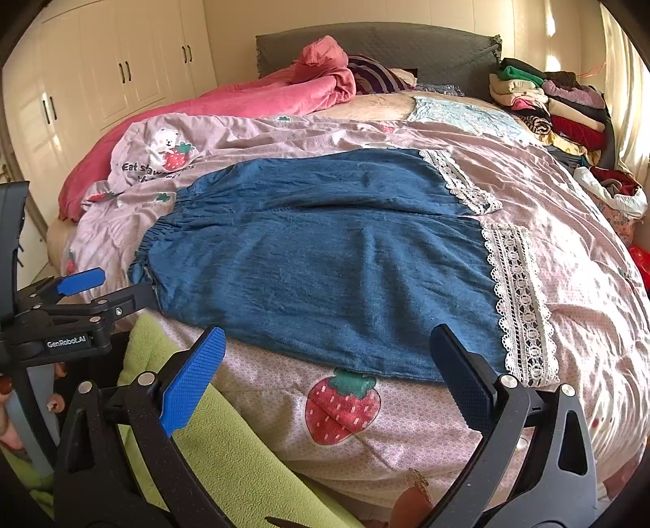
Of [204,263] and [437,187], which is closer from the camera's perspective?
[204,263]

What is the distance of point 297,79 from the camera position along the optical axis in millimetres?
1097

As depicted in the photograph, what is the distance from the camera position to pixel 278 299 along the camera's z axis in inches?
8.96

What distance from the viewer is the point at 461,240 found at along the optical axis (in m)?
0.25

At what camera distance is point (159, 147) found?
0.51 metres

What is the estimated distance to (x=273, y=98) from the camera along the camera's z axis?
2.501 feet

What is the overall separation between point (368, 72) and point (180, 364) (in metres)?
1.70

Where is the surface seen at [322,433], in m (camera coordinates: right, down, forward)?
(-0.002, 0.139, 0.164)

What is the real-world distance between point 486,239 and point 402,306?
0.14 metres

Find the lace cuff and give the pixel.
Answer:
(519, 308)

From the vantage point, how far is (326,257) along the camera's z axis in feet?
0.83

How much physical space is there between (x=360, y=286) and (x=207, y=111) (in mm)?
789

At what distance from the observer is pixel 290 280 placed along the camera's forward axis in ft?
0.79

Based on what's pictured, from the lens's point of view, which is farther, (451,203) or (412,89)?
(412,89)

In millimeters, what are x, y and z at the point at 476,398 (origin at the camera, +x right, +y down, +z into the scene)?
(51, 47, 63)

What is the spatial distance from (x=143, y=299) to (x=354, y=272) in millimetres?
183

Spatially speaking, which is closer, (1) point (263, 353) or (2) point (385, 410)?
(2) point (385, 410)

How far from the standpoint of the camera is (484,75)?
49.54 inches
